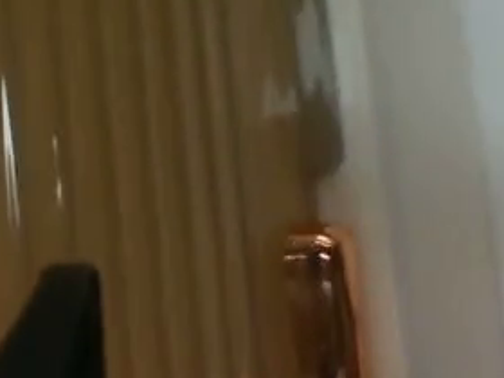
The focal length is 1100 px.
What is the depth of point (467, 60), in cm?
33.8
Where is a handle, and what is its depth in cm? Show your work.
Pixel: (321, 261)
Edges: (295, 339), (356, 333)
Apparent size = √((356 − 295)² + (339 − 333)²) = 61 px
Physical size ≈ 1.2 cm
Depth = focal length × physical size ÷ apparent size = 1100 × 1.2 ÷ 61 = 21.6 cm
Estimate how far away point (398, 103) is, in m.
0.34
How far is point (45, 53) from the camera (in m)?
0.22
